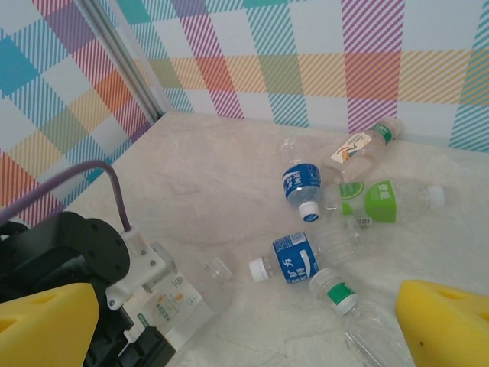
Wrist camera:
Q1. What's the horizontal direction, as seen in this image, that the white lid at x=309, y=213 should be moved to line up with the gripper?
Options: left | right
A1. left

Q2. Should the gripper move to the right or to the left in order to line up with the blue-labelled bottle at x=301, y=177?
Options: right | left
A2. right

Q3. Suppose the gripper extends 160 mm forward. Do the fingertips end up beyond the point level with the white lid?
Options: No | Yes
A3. No

